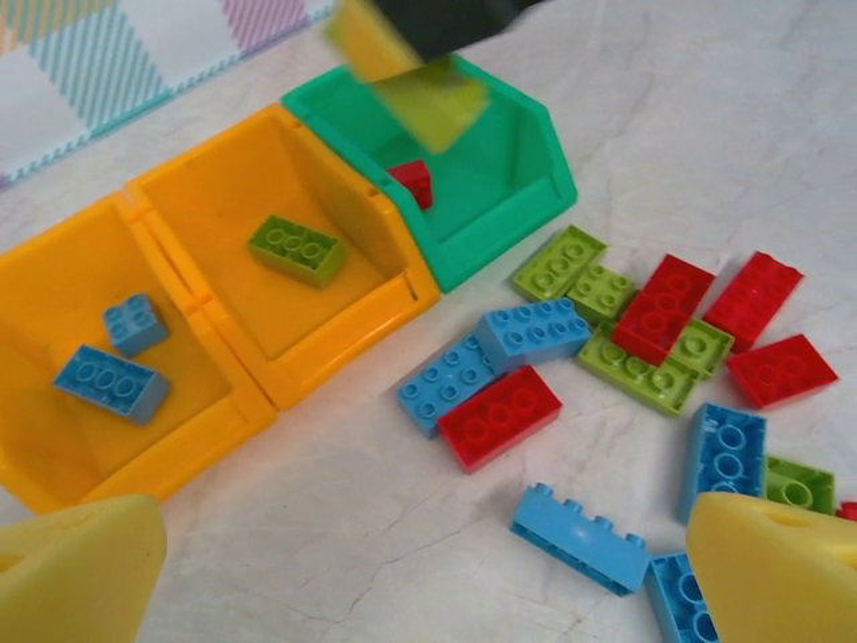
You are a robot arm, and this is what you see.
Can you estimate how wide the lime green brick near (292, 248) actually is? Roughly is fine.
Looks like 0.04 metres.

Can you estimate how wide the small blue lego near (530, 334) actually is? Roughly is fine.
Looks like 0.03 metres.

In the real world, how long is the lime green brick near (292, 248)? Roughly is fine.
Estimated 0.07 metres.

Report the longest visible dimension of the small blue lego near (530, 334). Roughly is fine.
0.07 metres.

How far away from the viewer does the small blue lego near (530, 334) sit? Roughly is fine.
About 0.30 metres.

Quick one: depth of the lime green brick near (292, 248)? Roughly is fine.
0.38 metres, roughly.

